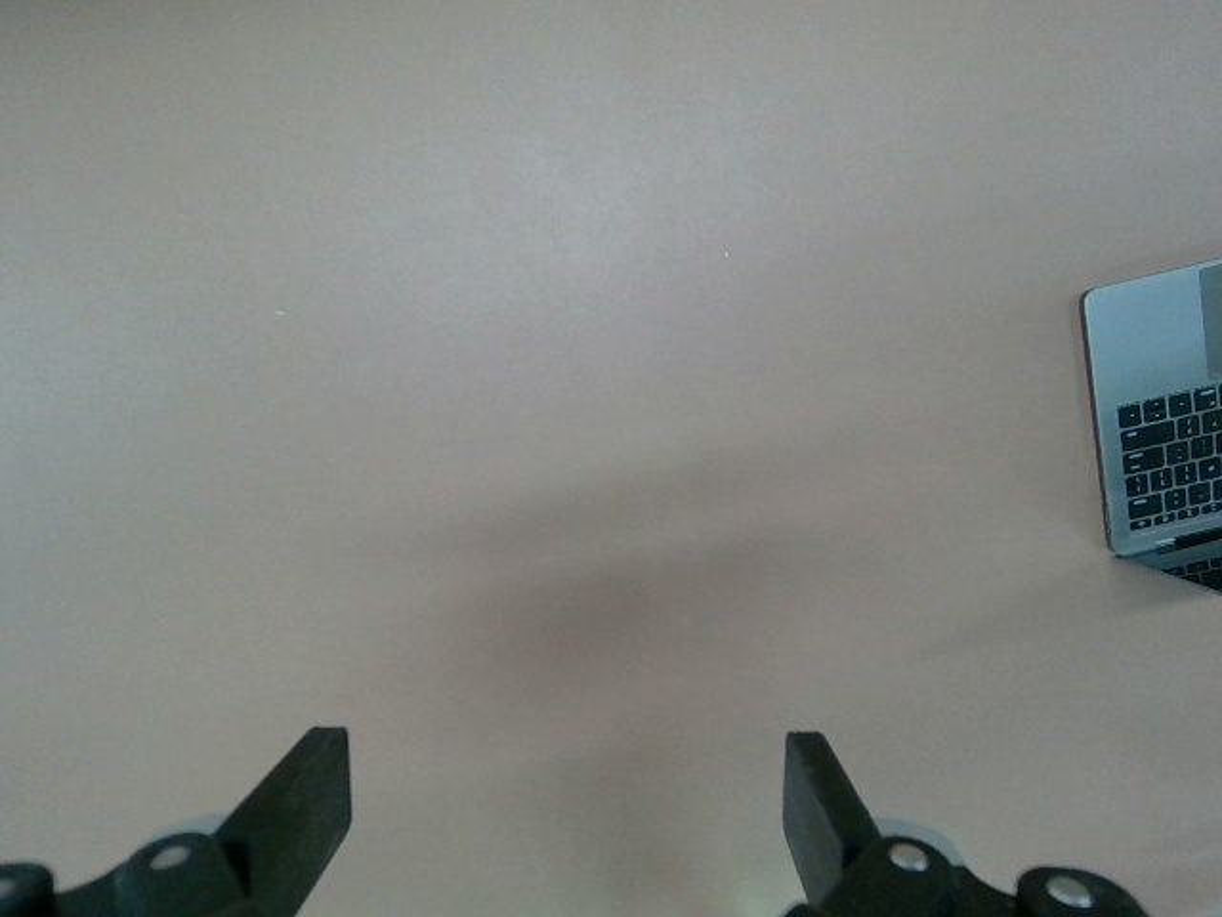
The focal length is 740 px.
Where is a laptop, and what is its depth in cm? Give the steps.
Position in the image: (1152, 329)
Edges: (1151, 276), (1151, 566)
Span in pixels = 566 - 276 = 290 px
Real span ≈ 22.4 cm
Distance from the camera = focal length · real span / span in pixels = 740 · 22.4 / 290 = 57.2 cm
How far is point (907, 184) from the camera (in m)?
0.53
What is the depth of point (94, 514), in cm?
56.8
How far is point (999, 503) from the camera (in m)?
0.57
